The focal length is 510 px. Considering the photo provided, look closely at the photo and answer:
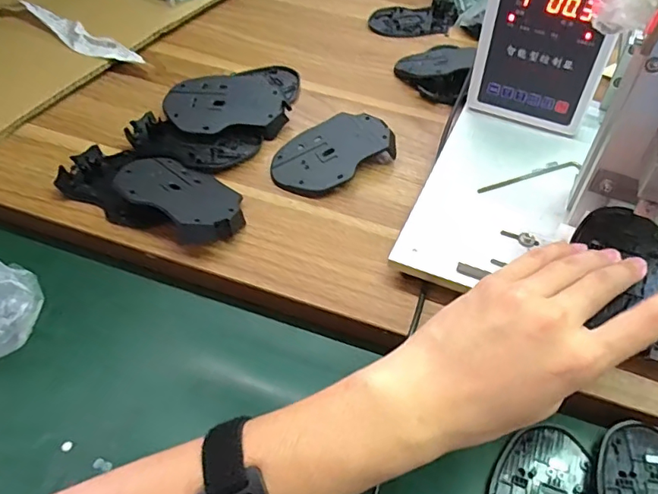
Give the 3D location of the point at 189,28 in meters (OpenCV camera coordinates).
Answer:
(-0.164, -0.261, 0.629)

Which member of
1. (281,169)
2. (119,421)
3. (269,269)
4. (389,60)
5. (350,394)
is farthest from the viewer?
(389,60)

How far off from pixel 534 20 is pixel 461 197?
0.519 feet

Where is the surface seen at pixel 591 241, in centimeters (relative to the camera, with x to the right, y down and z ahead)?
(17.2, -0.4, 32.0)

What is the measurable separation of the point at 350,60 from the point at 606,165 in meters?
0.361

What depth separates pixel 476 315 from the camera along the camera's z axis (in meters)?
0.262

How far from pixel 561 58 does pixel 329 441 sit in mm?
360

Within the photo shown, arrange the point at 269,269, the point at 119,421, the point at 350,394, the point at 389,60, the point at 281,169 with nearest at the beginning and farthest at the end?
1. the point at 350,394
2. the point at 119,421
3. the point at 269,269
4. the point at 281,169
5. the point at 389,60

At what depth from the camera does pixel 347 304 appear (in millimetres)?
379

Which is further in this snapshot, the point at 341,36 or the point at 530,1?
the point at 341,36

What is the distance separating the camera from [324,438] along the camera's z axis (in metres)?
0.254

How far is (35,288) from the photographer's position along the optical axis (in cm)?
41.4

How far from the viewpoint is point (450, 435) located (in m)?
0.255

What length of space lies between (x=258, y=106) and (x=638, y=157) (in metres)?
0.336

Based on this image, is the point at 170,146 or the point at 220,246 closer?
the point at 220,246

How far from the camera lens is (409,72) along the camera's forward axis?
1.809ft

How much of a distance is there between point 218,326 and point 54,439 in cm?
12.1

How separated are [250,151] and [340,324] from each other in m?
0.181

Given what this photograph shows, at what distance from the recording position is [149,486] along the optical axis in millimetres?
268

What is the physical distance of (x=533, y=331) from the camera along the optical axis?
0.807 feet

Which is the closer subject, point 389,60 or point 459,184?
point 459,184

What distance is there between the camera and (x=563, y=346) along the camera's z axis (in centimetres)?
24.0

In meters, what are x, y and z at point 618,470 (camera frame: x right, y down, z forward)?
(0.179, 0.139, 0.303)
